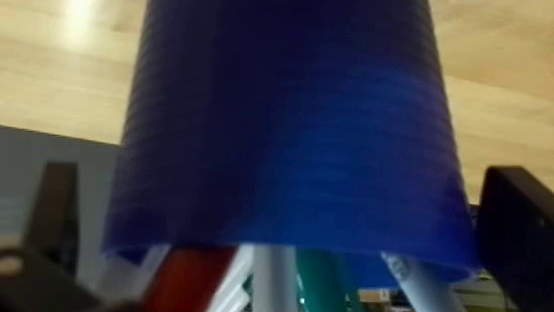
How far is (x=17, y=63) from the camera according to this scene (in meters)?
0.298

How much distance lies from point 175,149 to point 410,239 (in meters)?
0.046

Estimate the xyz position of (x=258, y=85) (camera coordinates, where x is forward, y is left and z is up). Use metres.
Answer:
(0.141, 0.004, 0.014)

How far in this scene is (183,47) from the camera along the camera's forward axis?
15.0 centimetres

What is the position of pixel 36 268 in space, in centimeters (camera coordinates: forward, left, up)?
(11.0, 3.7, -1.7)

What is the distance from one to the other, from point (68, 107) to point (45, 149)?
3.910ft

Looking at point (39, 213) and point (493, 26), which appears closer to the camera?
point (39, 213)

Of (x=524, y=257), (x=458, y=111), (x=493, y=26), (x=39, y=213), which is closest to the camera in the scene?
(x=39, y=213)

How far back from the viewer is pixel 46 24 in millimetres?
261

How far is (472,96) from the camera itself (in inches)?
13.18

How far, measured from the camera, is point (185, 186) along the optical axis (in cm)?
13.7

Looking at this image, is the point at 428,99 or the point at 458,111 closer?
the point at 428,99

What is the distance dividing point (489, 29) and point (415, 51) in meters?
0.122

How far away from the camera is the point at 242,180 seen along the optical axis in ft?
0.442

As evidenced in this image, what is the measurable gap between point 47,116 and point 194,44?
0.807 feet

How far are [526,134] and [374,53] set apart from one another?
0.256 metres

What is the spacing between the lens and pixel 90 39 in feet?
0.903

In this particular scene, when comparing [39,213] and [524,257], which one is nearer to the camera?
[39,213]

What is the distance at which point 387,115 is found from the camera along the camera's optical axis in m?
0.147

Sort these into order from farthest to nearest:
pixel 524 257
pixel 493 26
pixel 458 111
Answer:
pixel 458 111, pixel 493 26, pixel 524 257

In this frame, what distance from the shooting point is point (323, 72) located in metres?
0.143

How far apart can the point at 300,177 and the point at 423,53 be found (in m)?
0.044

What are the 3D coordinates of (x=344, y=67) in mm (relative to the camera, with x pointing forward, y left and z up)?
(145, -13, 17)
